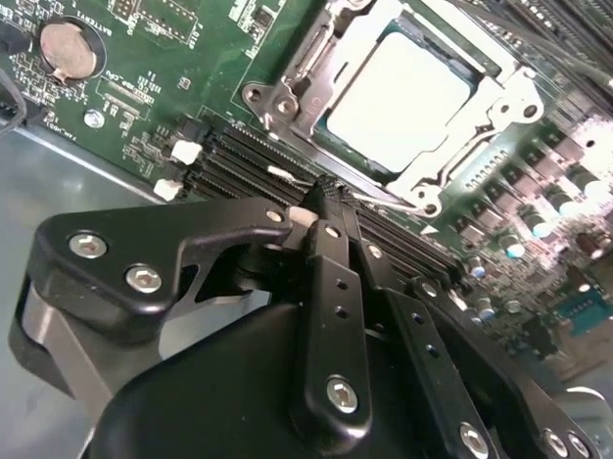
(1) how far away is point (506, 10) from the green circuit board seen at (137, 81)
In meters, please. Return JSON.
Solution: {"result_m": 0.14}
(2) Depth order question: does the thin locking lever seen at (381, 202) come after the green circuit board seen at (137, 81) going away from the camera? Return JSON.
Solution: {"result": true}
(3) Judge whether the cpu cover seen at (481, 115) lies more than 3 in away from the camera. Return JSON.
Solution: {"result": true}
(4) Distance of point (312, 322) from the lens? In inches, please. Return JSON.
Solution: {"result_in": 3}
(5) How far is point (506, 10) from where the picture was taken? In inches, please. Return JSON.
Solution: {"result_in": 5}
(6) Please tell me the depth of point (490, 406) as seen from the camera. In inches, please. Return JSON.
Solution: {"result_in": 4}
